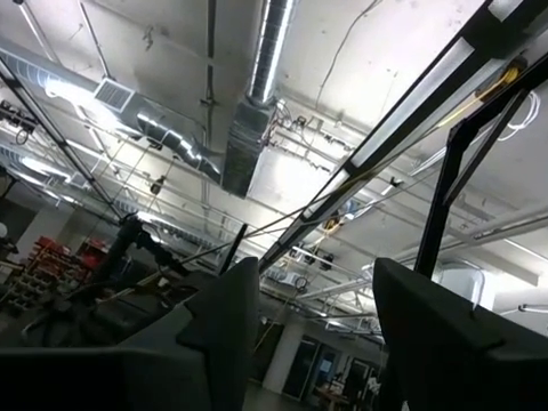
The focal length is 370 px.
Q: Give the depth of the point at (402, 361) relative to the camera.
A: 8.5 cm.
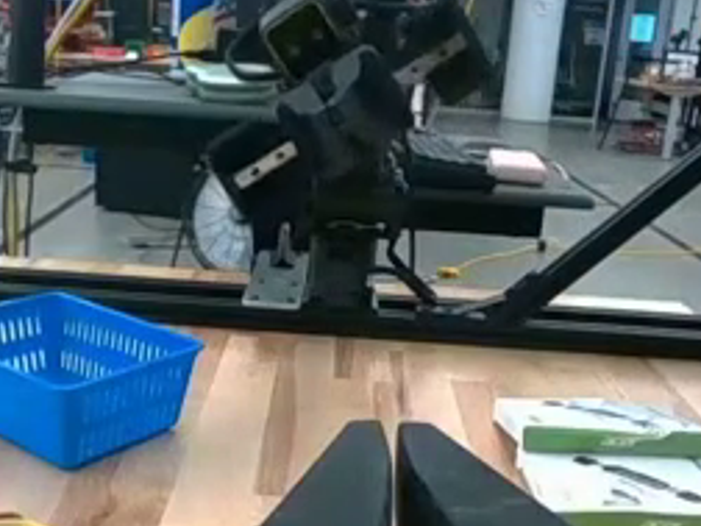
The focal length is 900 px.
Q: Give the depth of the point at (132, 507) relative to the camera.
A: 42.0 cm.
